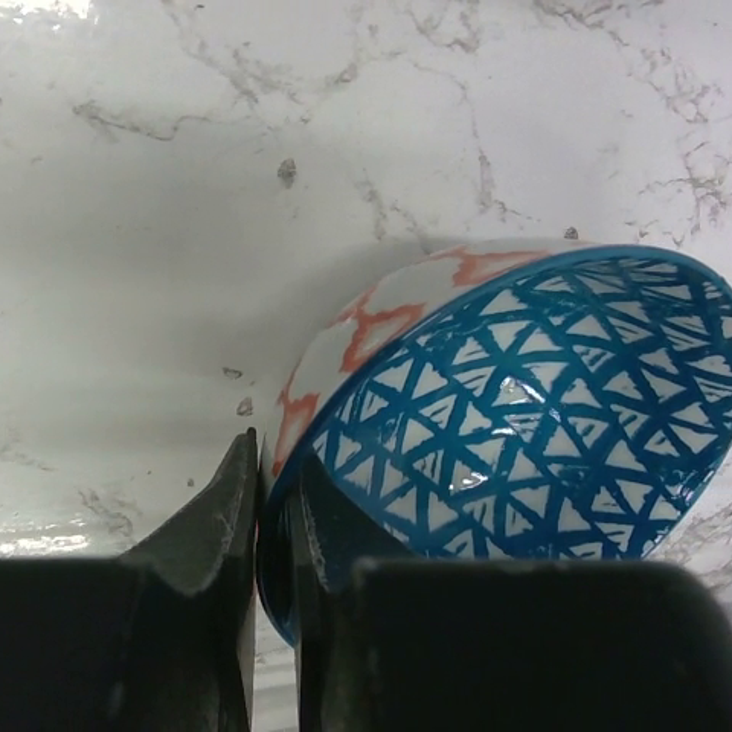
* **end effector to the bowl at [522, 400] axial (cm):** 2.8
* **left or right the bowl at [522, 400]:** right
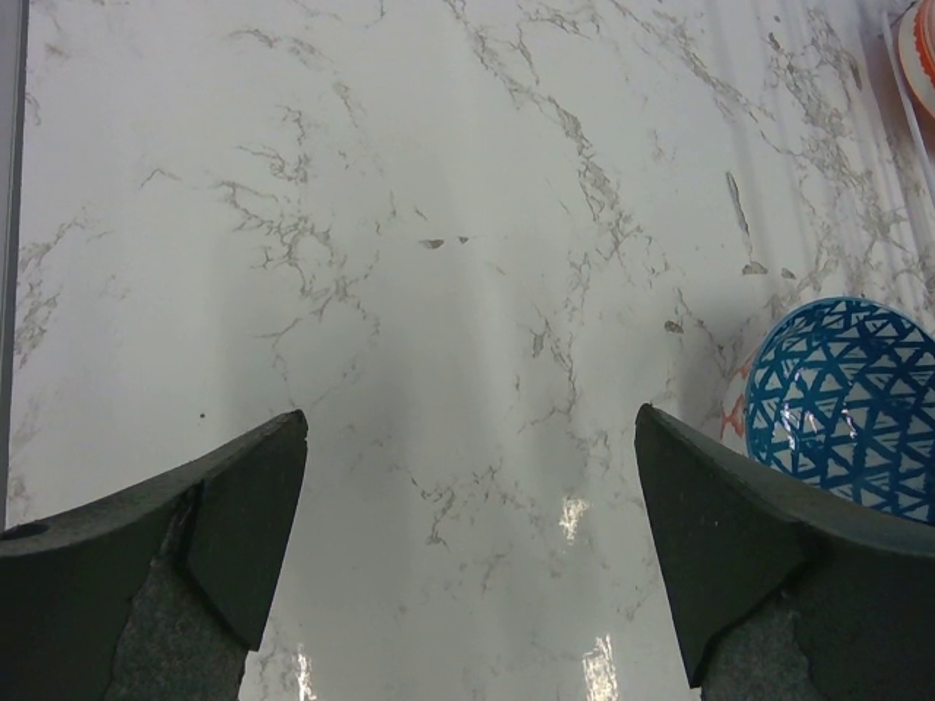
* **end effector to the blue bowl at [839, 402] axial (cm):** 7.7
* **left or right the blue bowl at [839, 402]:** right
